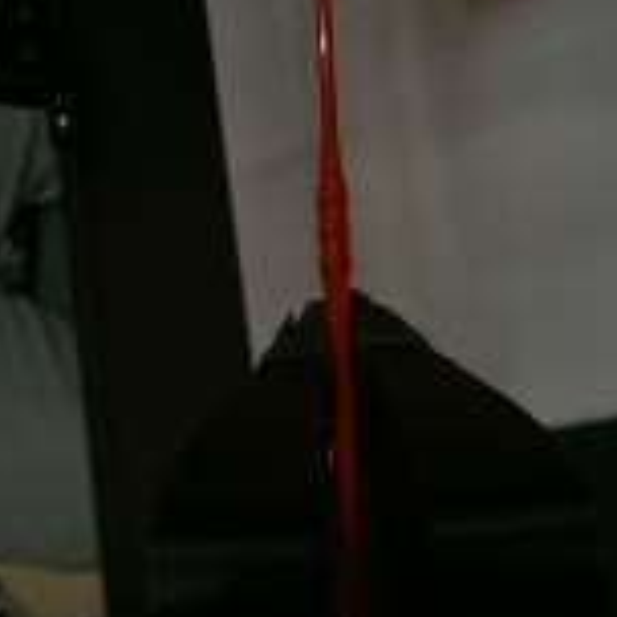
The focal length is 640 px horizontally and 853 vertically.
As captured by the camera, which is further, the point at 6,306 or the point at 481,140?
the point at 6,306

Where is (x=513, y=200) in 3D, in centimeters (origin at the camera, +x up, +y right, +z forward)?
(3.2, 8.1, 25.0)

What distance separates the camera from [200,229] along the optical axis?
1.001 ft

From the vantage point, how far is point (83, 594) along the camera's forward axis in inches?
42.79

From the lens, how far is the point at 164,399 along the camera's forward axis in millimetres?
312

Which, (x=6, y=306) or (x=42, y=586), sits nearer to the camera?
(x=6, y=306)

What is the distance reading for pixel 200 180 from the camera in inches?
12.04

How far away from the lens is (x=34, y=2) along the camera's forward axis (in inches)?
13.30

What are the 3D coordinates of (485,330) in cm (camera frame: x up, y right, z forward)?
(-0.6, 7.0, 25.3)

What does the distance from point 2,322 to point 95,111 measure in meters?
0.291

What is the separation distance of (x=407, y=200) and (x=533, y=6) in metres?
0.076

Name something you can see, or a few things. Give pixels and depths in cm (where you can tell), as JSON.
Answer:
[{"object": "white mat", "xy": [517, 184], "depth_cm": 24.9}, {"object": "red knife", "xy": [322, 22]}]

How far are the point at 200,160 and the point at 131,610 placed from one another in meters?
0.169

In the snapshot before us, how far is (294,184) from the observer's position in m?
0.284

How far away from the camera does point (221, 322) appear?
30.0cm

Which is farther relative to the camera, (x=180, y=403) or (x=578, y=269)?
(x=180, y=403)

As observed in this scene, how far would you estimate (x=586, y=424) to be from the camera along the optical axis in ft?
0.800

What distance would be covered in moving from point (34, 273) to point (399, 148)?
48.5cm
